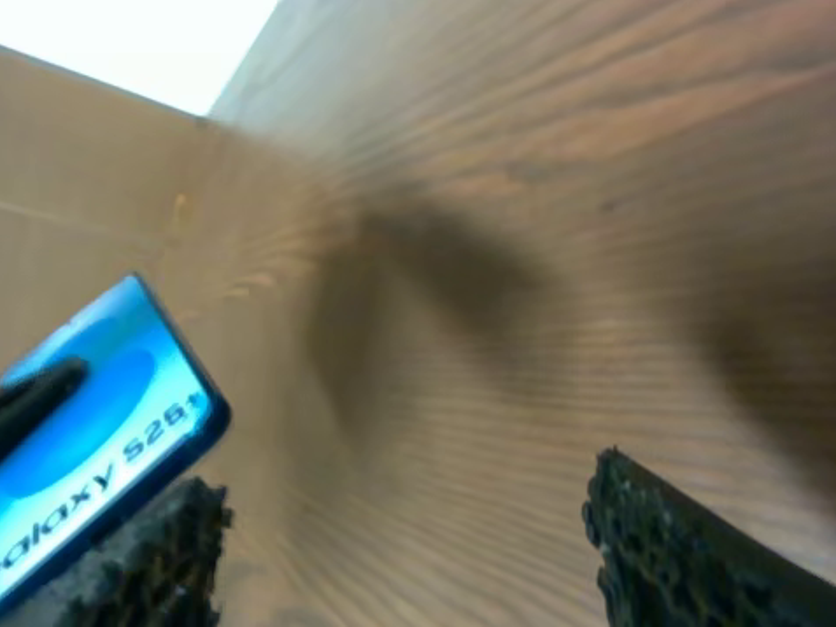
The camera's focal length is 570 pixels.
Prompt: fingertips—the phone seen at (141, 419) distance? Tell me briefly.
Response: About 3.3 inches.

